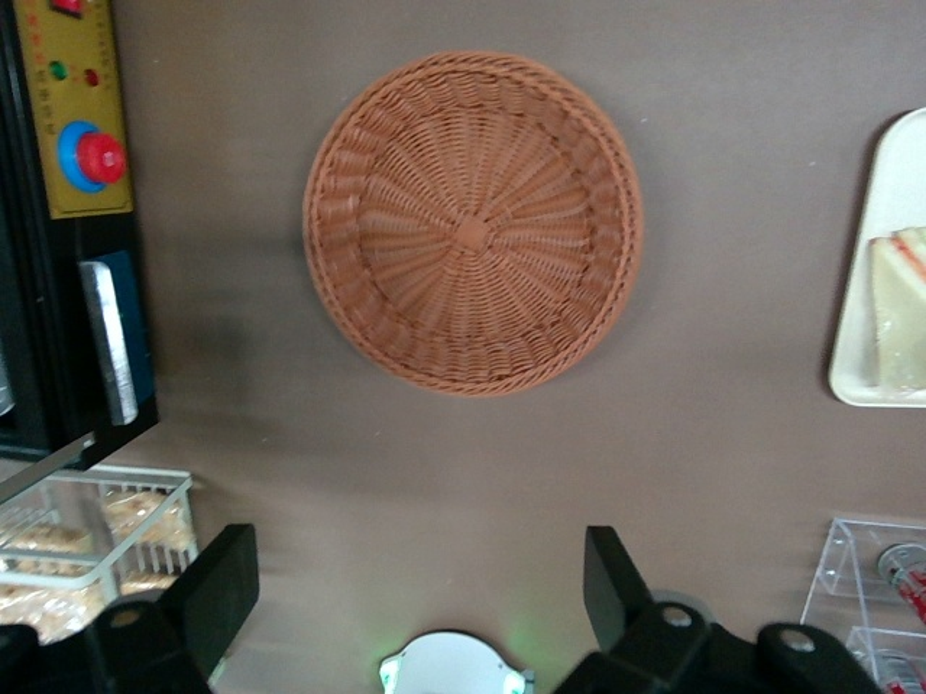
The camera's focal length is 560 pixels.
the round reddish-brown basket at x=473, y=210 forward offset from the jaw tips along the approach axis: 14.8 inches
the round reddish-brown basket lateral offset from the gripper axis: 0.8 inches to the right
